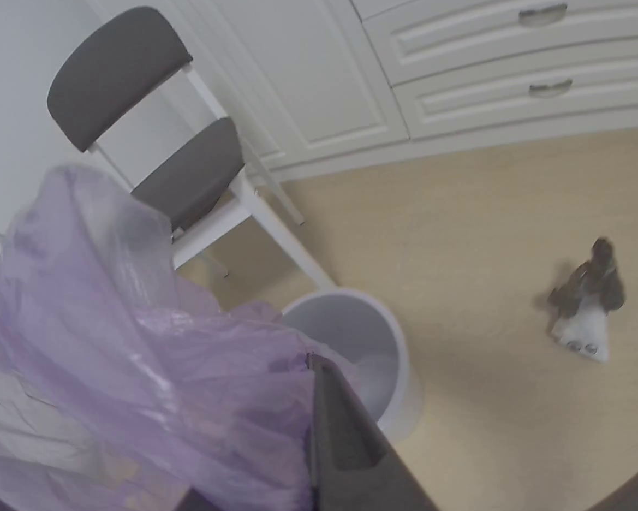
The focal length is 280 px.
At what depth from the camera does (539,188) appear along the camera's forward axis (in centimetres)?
57.1

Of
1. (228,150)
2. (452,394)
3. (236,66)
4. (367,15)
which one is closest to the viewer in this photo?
(228,150)

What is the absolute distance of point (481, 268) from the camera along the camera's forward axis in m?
0.557

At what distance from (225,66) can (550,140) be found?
0.978m

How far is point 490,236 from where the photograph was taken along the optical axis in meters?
0.583

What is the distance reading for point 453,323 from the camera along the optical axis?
52.9 centimetres

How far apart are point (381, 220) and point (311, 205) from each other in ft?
0.953

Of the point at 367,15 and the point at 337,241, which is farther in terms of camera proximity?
the point at 337,241

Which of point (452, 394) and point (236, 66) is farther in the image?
point (236, 66)

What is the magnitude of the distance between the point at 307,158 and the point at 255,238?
35.1 centimetres

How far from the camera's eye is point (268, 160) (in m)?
1.057

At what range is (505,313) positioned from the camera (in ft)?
1.590

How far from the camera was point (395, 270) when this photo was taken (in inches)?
26.21

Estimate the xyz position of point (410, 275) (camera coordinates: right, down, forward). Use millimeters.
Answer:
(209, 48, 638)

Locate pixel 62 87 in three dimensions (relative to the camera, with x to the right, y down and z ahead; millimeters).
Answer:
(-618, -383, 441)

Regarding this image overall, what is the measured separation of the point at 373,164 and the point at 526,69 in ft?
1.787

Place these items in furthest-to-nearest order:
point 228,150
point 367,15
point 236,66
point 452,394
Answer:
1. point 236,66
2. point 367,15
3. point 452,394
4. point 228,150

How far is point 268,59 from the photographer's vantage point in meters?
0.673

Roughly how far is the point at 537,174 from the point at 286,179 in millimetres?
882

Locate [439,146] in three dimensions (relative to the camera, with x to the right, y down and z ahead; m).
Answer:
(0.367, -0.317, 0.778)

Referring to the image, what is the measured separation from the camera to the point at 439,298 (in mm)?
573

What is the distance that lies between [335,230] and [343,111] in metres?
0.355

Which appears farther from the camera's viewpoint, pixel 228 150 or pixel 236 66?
pixel 236 66
